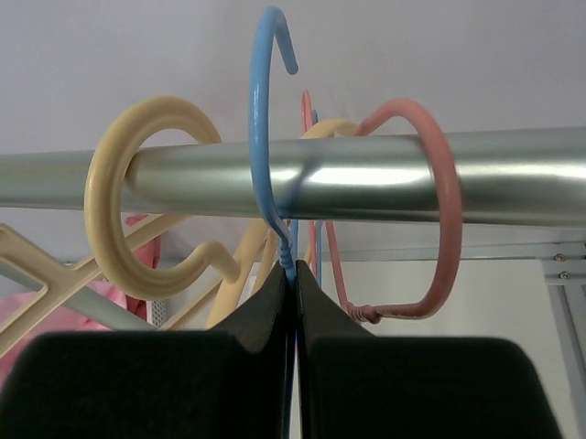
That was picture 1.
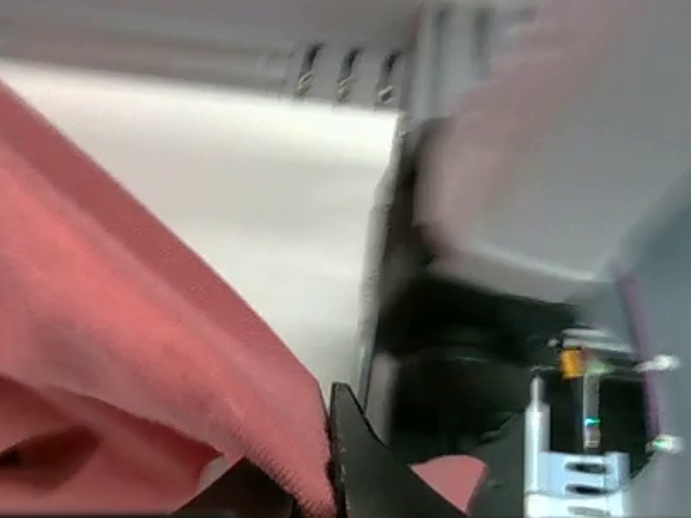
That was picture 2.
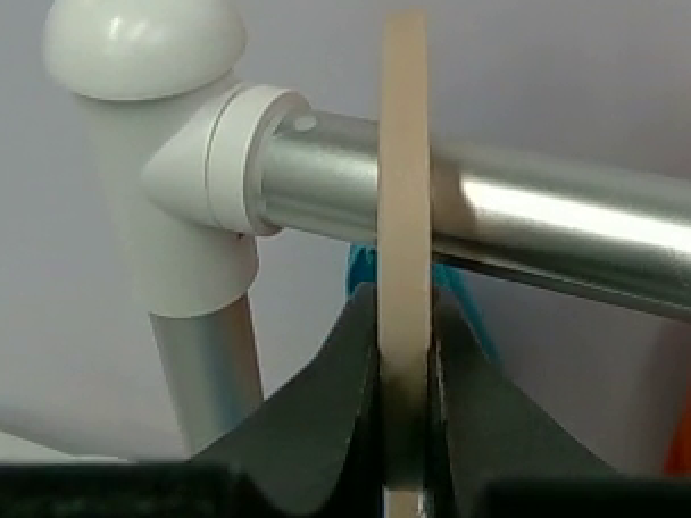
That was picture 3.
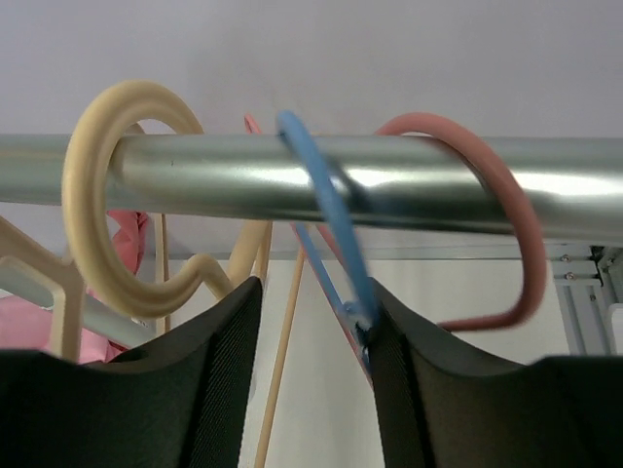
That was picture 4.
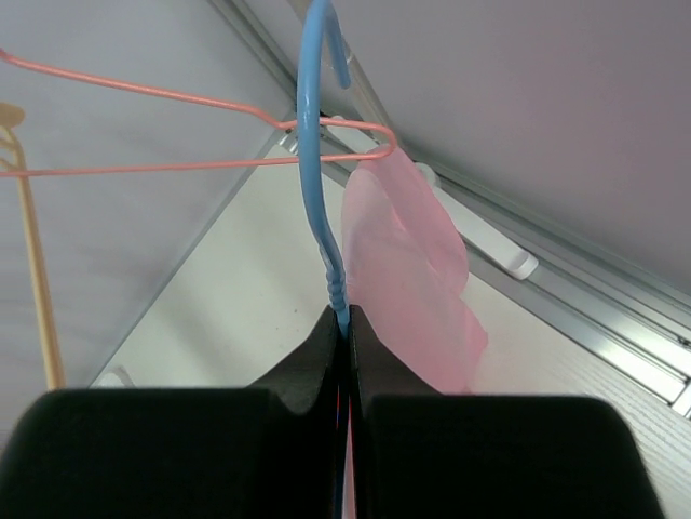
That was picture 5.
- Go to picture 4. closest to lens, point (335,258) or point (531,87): Point (531,87)
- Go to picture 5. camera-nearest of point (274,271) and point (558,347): Point (558,347)
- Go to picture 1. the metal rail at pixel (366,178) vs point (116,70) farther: Point (116,70)
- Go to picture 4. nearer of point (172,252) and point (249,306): Point (249,306)
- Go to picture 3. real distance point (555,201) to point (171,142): 0.062m
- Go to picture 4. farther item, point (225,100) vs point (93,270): Point (225,100)
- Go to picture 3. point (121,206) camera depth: 0.157m
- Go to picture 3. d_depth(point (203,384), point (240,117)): 0.045m
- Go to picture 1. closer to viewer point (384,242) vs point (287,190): Point (287,190)
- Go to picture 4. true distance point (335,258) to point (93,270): 0.570m
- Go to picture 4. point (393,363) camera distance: 0.094m
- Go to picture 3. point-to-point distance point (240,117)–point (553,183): 0.051m
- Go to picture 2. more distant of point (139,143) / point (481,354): Point (139,143)
